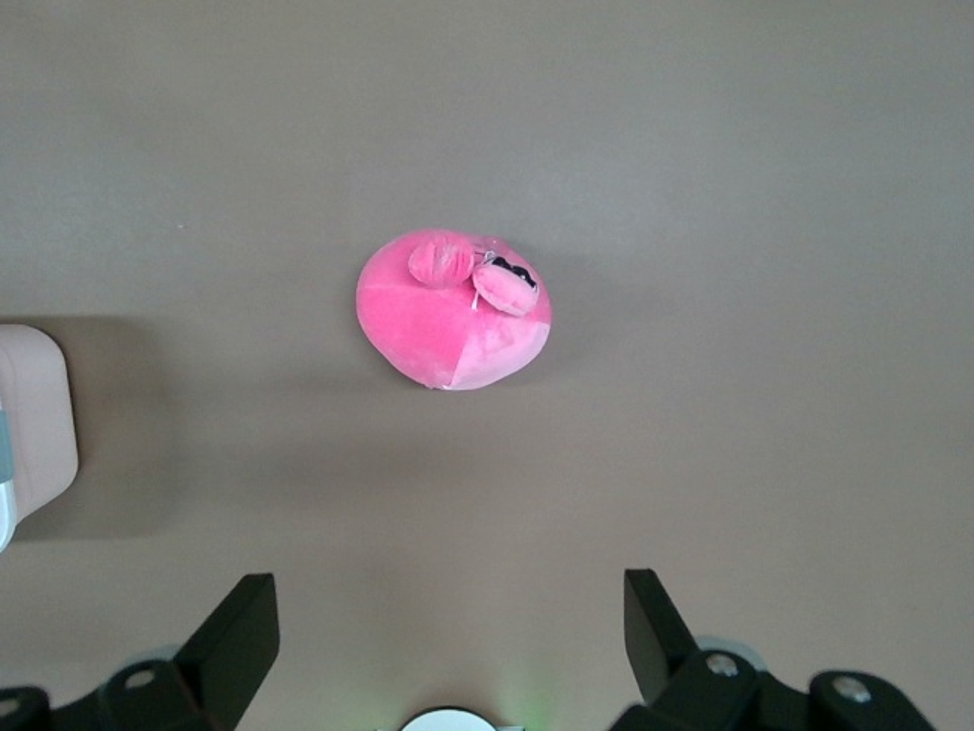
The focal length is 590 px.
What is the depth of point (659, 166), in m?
0.62
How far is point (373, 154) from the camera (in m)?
0.62
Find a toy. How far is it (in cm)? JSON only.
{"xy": [451, 305], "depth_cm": 49.5}
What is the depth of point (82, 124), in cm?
60.5
